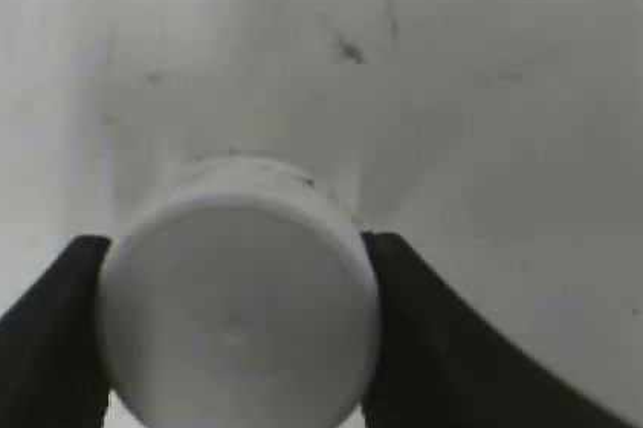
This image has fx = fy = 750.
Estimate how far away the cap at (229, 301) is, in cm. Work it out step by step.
Real span ~ 3.6 cm
Edges: (140, 212), (346, 418)
Span in the image = sqrt((346 - 140)**2 + (418 - 212)**2) = 291 px
Depth = focal length * real span / span in the image = 750 * 3.6 / 291 = 9.3 cm
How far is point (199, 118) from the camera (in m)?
0.13
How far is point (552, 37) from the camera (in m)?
0.13
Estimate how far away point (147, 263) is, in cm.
9.3
